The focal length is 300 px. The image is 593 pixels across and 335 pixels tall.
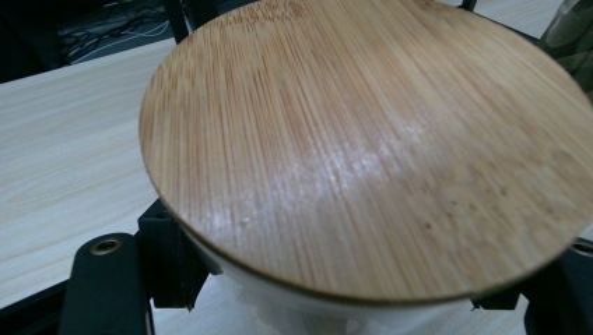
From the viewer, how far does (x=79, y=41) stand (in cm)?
169.1

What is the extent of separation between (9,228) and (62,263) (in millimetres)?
55

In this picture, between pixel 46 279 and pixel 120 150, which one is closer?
pixel 46 279

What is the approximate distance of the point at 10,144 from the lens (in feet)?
0.828

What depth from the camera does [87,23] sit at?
182.8 centimetres

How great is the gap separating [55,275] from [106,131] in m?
0.125

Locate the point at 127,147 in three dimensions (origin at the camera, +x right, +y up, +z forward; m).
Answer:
(-0.135, 0.016, 0.242)

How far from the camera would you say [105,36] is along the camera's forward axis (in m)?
1.712

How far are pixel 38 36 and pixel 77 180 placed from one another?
163.3 cm

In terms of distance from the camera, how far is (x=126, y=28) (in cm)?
176.9

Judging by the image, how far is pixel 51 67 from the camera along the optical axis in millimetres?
1346

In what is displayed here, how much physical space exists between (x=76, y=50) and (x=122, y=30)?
278 millimetres

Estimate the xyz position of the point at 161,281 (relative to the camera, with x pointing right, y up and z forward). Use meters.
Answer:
(-0.034, -0.029, 0.076)

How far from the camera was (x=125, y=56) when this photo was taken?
33.8cm

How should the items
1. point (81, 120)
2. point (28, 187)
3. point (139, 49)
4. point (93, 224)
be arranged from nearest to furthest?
point (93, 224), point (28, 187), point (81, 120), point (139, 49)

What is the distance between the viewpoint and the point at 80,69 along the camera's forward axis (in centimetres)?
32.5

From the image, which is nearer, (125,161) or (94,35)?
(125,161)

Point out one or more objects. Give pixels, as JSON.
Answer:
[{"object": "lid", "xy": [364, 140]}]
